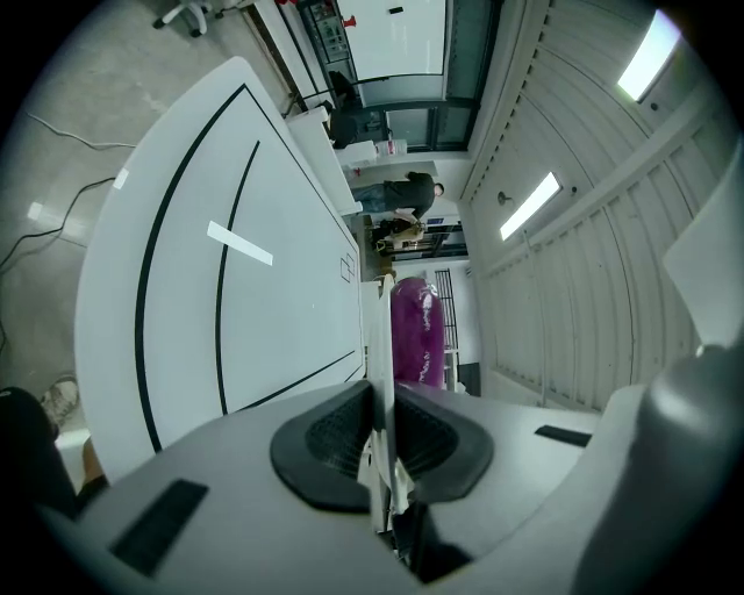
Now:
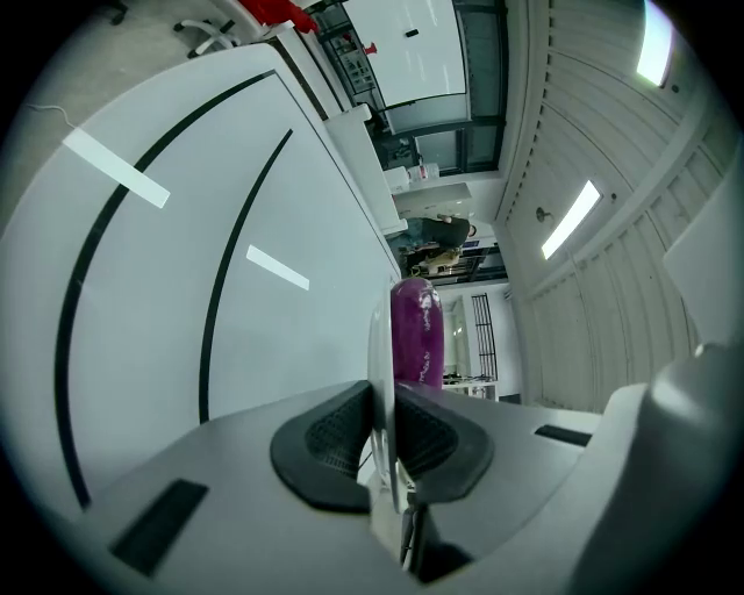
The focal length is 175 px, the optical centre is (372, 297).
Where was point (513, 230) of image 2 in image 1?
[476, 210]
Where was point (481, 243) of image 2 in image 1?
[446, 220]
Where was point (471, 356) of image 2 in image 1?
hidden
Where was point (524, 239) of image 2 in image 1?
[485, 220]
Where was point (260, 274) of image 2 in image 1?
[246, 261]
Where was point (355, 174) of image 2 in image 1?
[315, 165]
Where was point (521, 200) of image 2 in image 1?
[486, 182]
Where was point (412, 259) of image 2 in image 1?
[377, 233]
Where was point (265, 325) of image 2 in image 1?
[251, 295]
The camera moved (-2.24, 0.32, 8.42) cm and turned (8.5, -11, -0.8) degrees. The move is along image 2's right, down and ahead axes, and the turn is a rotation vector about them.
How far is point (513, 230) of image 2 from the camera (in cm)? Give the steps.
Match in image 1: (476, 210)
Lens distortion: too large to triangulate
Depth ≈ 290.1 cm
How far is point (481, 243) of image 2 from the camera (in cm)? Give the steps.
Match in image 1: (446, 220)
Lens distortion: too large to triangulate
Depth ≈ 412.6 cm
